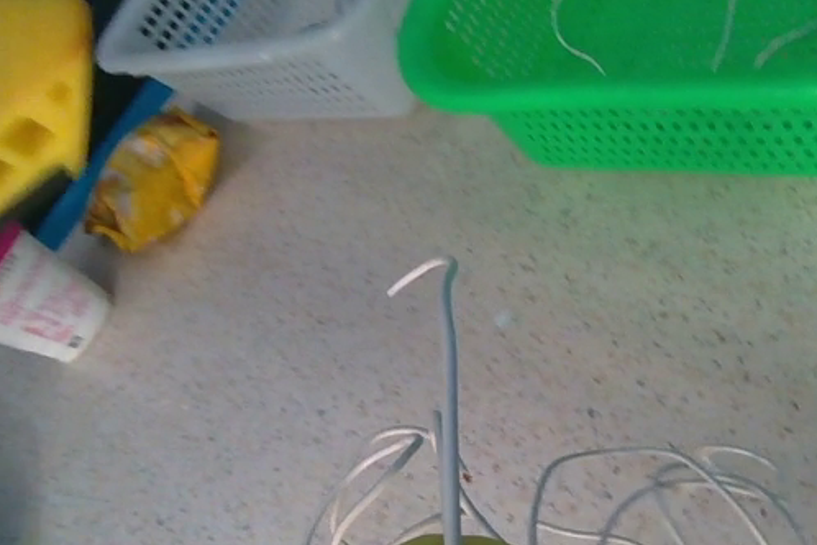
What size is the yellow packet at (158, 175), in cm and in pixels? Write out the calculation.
True span ≈ 11.7 cm
Edges: (119, 248), (191, 116)
Span in pixels = √((191 - 119)² + (248 - 116)²) = 150 px
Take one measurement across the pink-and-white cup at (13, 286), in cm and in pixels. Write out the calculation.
True span ≈ 8.2 cm
Edges: (0, 344), (27, 232)
Span in pixels = √((27 - 0)² + (344 - 232)²) = 115 px
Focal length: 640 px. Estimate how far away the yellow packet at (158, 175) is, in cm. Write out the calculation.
Depth = focal length · true span / span in pixels = 640 · 11.7 / 150 = 49.9 cm
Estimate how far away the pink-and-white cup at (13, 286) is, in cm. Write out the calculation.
Depth = focal length · true span / span in pixels = 640 · 8.2 / 115 = 45.6 cm
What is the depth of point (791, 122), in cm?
25.1
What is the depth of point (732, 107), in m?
0.227
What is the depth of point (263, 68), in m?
0.406
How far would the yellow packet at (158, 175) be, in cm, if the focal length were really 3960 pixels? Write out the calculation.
Depth = focal length · true span / span in pixels = 3960 · 11.7 / 150 = 308.9 cm
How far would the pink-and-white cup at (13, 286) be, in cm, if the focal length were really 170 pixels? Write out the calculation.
Depth = focal length · true span / span in pixels = 170 · 8.2 / 115 = 12.1 cm
